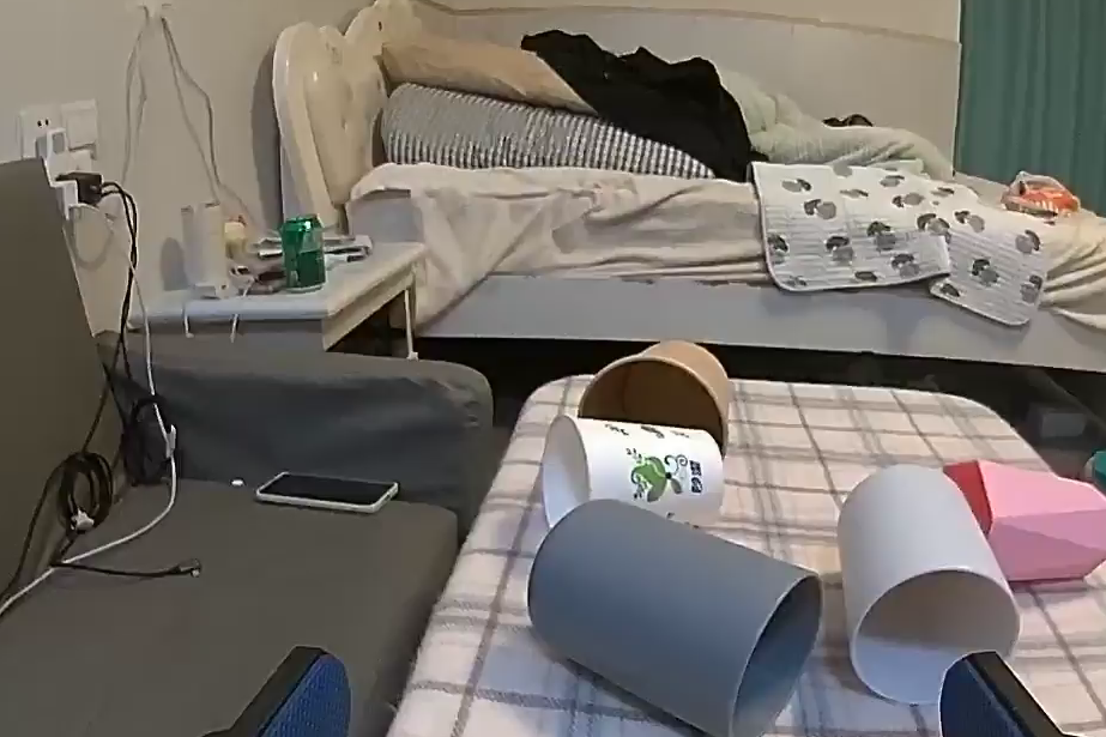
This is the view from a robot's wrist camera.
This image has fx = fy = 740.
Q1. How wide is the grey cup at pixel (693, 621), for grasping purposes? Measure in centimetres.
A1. 6.6

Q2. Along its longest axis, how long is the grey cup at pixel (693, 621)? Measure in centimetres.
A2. 11.9

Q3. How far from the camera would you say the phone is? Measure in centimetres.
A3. 81.4

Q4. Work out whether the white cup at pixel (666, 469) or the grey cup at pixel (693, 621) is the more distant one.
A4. white cup

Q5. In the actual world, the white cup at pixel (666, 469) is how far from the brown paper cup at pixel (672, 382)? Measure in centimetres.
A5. 7.5

